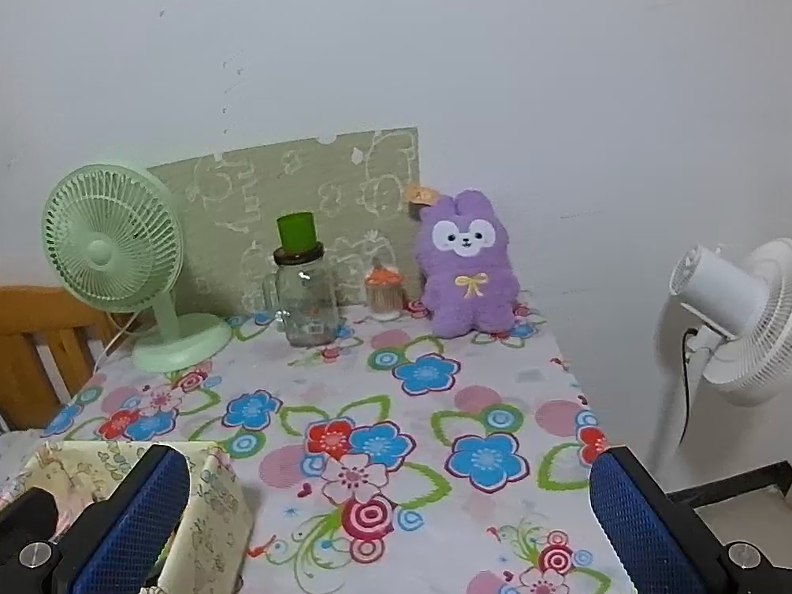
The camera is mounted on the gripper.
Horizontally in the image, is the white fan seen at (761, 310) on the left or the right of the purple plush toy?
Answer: Right
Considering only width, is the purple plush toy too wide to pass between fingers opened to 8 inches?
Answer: No
